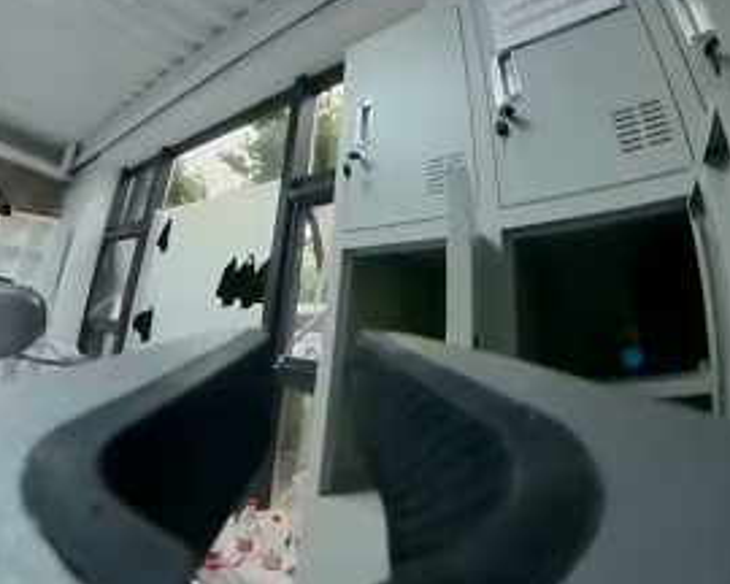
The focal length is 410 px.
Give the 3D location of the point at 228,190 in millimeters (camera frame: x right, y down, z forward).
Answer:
(-858, -603, 2432)

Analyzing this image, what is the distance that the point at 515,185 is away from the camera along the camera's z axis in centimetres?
55.9

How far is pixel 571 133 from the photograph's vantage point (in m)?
0.510

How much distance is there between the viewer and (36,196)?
3536 mm

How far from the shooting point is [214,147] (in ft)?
8.768

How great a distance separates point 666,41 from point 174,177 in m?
3.281

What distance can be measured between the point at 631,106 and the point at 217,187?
8.183ft

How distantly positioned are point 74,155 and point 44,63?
1.609 m

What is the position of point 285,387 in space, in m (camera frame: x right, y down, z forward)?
(-0.328, 0.414, 1.799)

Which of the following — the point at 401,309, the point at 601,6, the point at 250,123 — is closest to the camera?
the point at 601,6

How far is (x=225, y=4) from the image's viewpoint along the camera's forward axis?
1.752 meters

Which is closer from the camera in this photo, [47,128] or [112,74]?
[112,74]

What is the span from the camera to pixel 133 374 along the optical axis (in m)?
0.077

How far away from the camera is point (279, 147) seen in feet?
7.138

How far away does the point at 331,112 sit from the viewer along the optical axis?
1.981 meters

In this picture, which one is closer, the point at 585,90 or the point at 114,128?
the point at 585,90

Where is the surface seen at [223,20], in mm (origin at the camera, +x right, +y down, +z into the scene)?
(-816, -1510, 1880)

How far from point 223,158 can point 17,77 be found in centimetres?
201.8

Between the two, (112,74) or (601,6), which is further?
(112,74)

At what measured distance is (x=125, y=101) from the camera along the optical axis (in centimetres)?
274.7

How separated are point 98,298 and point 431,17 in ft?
12.102

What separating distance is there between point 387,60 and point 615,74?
0.444 meters

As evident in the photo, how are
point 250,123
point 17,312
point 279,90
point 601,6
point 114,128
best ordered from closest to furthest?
point 17,312 → point 601,6 → point 279,90 → point 250,123 → point 114,128
